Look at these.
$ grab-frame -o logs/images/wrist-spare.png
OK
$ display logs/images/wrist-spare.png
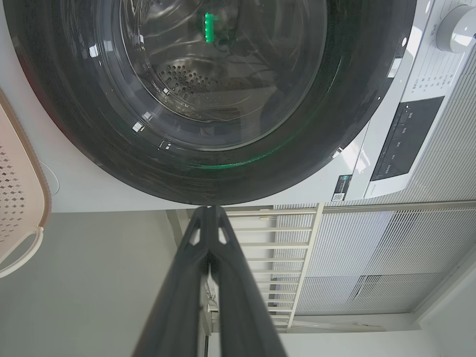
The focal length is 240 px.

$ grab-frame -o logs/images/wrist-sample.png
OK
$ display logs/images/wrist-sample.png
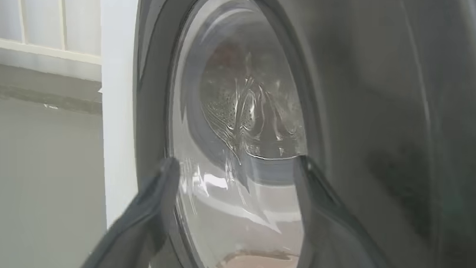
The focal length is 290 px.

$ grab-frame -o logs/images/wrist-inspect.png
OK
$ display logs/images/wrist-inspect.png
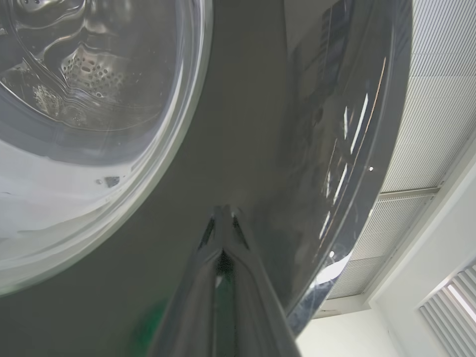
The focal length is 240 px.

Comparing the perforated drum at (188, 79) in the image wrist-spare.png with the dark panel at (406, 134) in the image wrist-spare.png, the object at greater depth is the dark panel.
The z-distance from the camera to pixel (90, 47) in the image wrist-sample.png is 46.4 inches.
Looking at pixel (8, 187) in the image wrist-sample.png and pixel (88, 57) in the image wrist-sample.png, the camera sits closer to pixel (8, 187) in the image wrist-sample.png.
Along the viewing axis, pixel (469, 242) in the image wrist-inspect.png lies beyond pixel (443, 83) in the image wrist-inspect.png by 14.4 inches.
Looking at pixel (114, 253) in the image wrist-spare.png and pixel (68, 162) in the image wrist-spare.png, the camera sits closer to pixel (68, 162) in the image wrist-spare.png.
